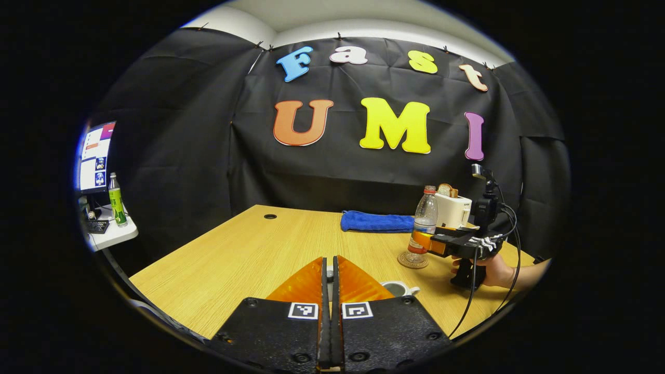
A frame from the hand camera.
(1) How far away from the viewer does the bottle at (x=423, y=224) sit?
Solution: It's 33.1 centimeters away.
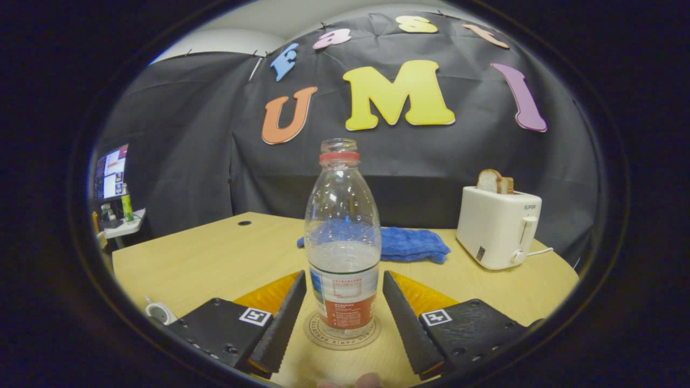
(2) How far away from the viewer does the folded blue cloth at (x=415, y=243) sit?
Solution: It's 34.6 centimeters away.
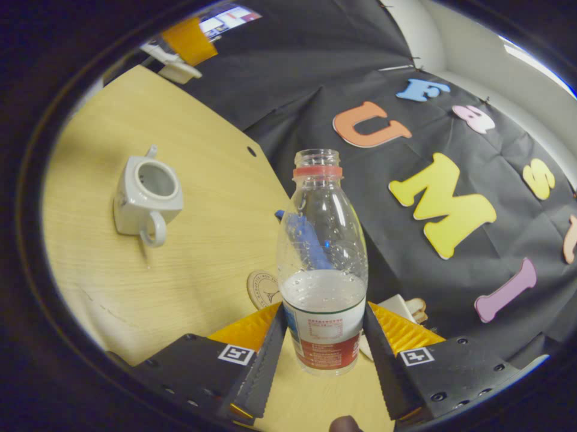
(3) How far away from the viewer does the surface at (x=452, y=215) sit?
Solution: It's 45.9 centimeters away.
